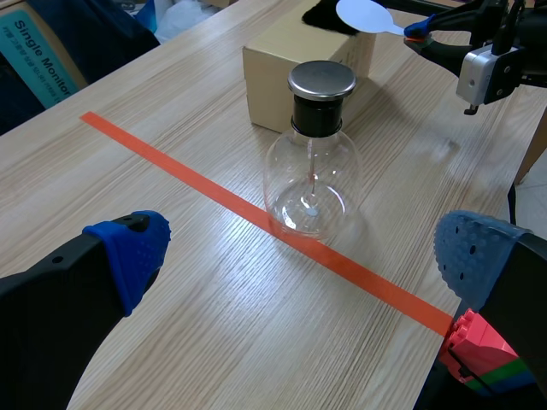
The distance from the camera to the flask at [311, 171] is 291 millimetres.
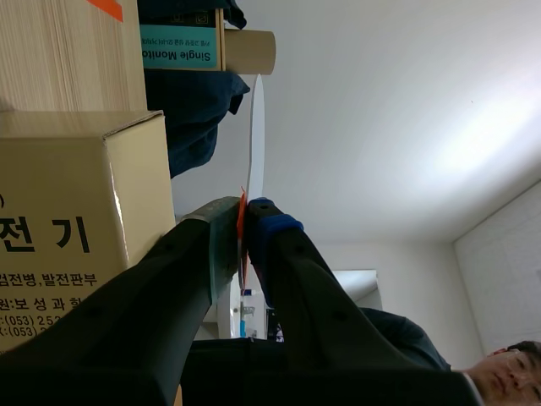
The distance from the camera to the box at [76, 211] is 161 millimetres.
